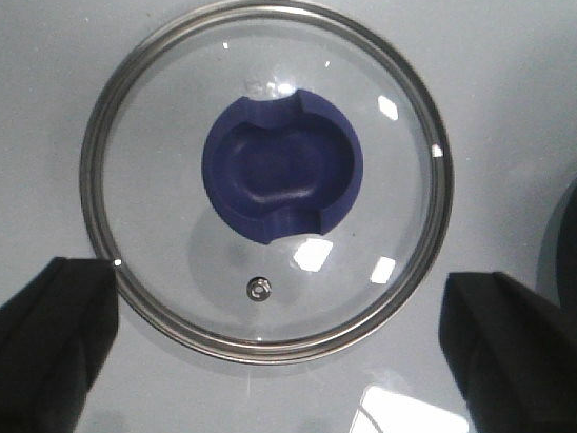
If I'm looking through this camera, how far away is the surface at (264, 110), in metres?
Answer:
0.195
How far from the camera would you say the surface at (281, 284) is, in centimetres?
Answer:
25.1
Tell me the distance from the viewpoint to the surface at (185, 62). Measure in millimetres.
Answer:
248
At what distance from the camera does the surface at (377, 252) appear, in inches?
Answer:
10.1
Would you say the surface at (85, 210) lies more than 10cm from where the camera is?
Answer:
Yes.
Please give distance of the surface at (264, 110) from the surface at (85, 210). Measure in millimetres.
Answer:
101
